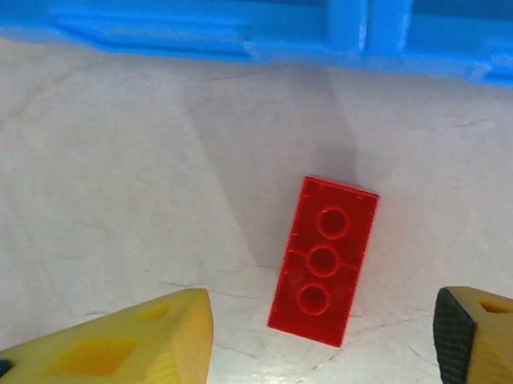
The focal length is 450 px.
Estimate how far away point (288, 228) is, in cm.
20.4
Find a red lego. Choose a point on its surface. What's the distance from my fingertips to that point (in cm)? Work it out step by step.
Where the fingertips would meet: at (323, 312), depth ≈ 9.3 cm
Red lego: at (336, 214), depth ≈ 18.2 cm
Forward = object depth − fingertip depth = 18.2 − 9.3 = 8.9 cm
Right of the fingertips ≈ 0.6 cm
Down from the fingertips ≈ -0.7 cm
Distance = √(forward² + right² + down²) = √(8.9² + 0.6² + (-0.7)²) = 8.9 cm
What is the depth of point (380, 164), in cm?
20.1
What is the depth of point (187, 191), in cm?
20.8
